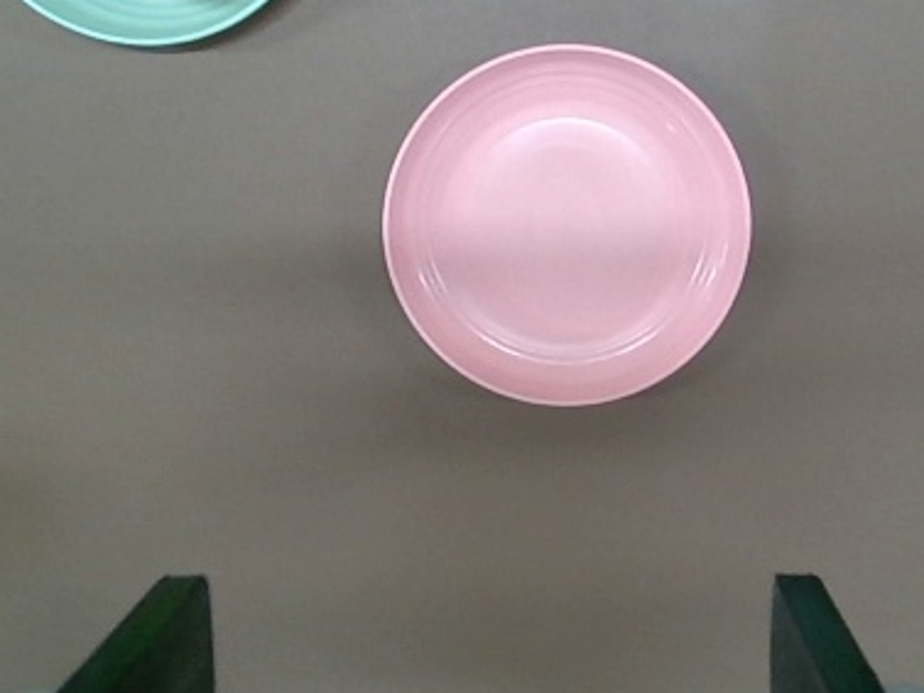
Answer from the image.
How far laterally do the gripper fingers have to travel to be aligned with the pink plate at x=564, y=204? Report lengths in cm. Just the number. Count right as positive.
+1.6

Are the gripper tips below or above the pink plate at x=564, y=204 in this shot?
below

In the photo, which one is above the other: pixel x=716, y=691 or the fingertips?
the fingertips

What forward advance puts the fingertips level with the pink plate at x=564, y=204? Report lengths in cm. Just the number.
37.2

